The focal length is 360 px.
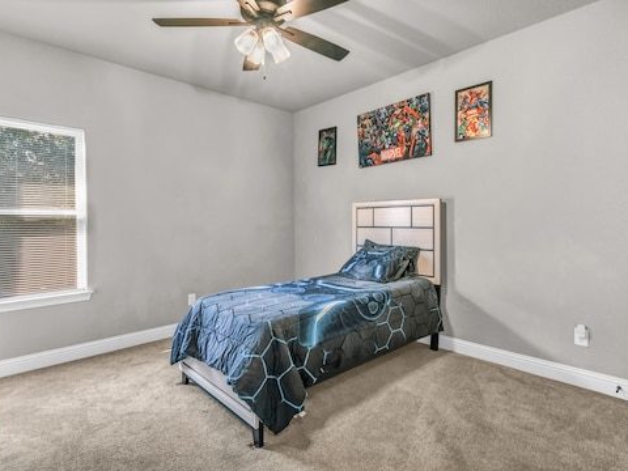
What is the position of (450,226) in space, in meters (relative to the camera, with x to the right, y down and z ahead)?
(1.26, -0.08, 3.24)

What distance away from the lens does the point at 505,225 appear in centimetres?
289

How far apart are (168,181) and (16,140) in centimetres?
120

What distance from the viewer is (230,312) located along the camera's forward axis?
86.8 inches

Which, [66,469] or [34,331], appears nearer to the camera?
[66,469]

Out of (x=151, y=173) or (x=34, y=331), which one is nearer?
(x=34, y=331)

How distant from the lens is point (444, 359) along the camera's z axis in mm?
3049

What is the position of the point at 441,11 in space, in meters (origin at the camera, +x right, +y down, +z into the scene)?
(0.91, -1.59, 2.51)

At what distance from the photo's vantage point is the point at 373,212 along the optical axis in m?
3.77

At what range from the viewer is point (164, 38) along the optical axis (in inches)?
115

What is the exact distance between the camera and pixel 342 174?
4188 mm

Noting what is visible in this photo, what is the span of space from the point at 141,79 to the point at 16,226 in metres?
1.72

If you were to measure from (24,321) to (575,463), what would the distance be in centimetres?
380

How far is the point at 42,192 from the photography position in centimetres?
305

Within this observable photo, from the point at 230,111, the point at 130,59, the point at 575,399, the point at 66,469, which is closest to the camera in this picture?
the point at 66,469

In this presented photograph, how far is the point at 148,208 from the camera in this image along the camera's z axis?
3561 millimetres

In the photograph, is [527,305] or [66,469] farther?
[527,305]

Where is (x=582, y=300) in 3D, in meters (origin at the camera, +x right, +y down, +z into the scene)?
(1.93, 0.46, 2.50)

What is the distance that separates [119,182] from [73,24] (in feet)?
4.19

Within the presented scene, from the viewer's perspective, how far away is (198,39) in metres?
2.93

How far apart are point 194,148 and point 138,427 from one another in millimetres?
2728

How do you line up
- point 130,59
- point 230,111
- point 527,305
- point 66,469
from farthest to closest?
point 230,111 > point 130,59 > point 527,305 > point 66,469

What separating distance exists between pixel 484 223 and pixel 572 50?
1.38 m
